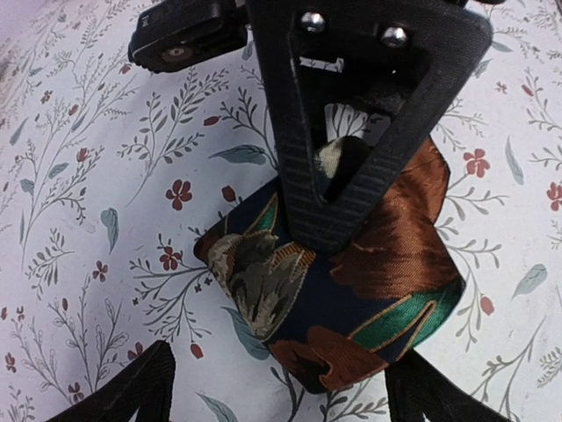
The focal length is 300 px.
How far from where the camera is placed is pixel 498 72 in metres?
0.158

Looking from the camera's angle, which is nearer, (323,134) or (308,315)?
(308,315)

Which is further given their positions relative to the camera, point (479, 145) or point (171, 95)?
point (171, 95)

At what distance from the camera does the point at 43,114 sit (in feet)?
0.676

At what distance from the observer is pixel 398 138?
71mm

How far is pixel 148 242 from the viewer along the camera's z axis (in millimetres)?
155

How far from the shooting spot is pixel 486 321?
0.389 ft

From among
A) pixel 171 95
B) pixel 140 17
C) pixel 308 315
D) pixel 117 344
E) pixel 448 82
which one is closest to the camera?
pixel 448 82

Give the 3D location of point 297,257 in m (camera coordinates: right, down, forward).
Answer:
(0.005, 0.015, 0.088)

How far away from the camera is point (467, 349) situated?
11.6cm

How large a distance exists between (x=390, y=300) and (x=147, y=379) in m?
0.073

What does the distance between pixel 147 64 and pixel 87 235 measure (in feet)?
0.362

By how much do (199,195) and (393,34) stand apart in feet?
0.413

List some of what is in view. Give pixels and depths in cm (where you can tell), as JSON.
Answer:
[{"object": "tabletop", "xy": [89, 176], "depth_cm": 17.5}, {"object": "rolled tie", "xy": [386, 265]}]

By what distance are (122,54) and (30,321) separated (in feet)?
0.732

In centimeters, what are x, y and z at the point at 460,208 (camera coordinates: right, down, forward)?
(9.5, 0.1, 13.7)

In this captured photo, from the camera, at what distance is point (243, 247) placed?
0.093 m

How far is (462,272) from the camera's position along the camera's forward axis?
0.128 metres
